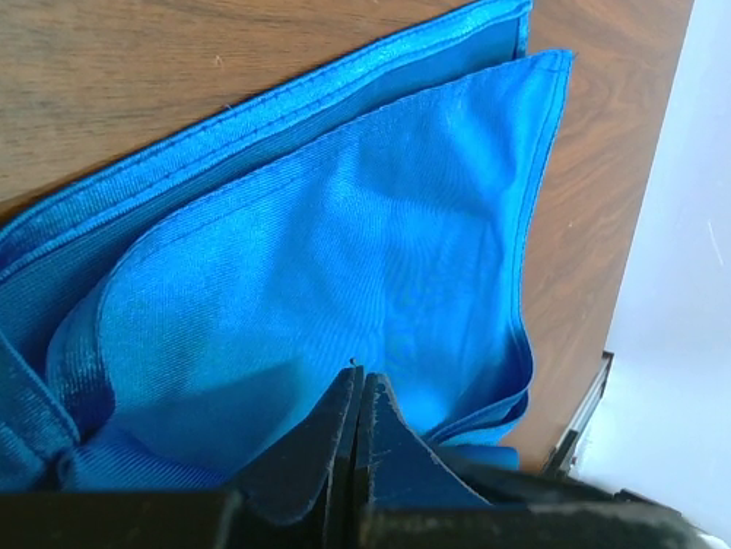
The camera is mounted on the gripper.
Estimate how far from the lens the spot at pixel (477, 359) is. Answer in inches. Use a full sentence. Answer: Relative to the camera, the spot at pixel (477, 359) sits at a depth of 10.7 inches.
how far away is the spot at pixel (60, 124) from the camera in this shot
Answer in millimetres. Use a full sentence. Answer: The range from the camera to the spot at pixel (60, 124) is 86 millimetres.
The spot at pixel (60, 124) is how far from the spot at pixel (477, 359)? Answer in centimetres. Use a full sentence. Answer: Going straight from the spot at pixel (477, 359) to the spot at pixel (60, 124) covers 22.0 centimetres.
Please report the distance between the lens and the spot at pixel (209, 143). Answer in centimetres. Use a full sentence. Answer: From the viewpoint of this photo, the spot at pixel (209, 143) is 10.9 centimetres away.
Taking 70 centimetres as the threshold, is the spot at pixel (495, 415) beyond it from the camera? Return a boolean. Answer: false
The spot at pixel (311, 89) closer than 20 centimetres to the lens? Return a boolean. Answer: true
